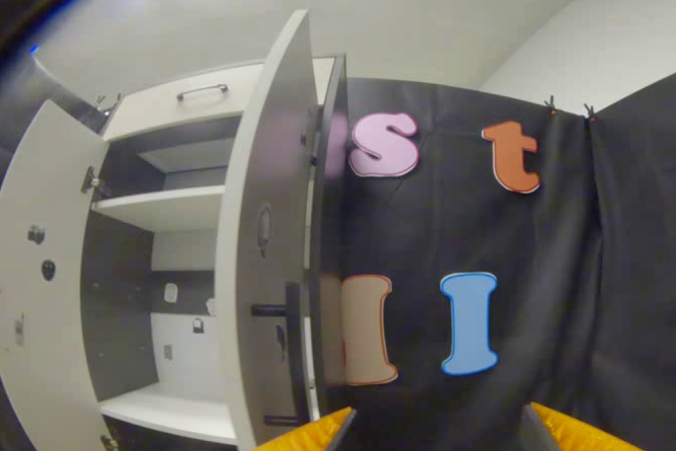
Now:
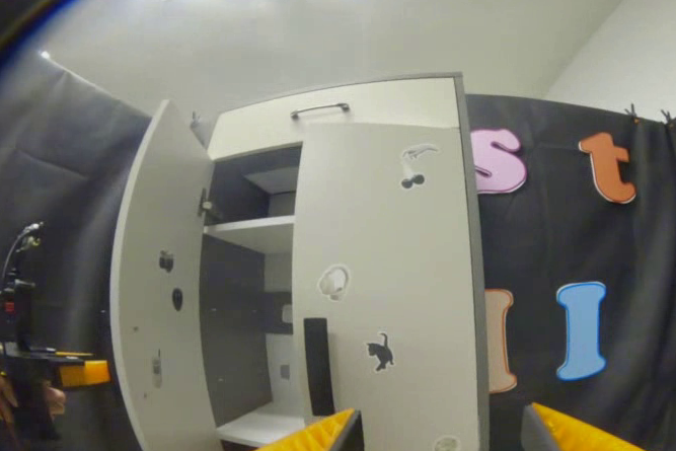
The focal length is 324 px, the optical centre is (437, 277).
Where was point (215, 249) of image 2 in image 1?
[100, 225]
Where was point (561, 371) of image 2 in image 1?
[447, 365]
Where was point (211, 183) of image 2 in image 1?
[103, 161]
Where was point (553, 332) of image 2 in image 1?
[437, 324]
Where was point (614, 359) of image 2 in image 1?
[507, 355]
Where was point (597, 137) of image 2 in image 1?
[504, 125]
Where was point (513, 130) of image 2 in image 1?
[412, 114]
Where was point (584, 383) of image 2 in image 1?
[473, 379]
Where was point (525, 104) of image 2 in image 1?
[431, 90]
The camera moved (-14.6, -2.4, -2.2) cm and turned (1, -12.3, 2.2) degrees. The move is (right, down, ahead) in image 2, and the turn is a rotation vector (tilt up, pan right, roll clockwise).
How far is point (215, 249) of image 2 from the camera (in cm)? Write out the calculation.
Same point in image 1: (100, 225)
Lens distortion: too large to triangulate
Depth ~ 54.5 cm
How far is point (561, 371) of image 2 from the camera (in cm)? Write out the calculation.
Same point in image 1: (447, 365)
Lens distortion: too large to triangulate
Depth ~ 88.8 cm
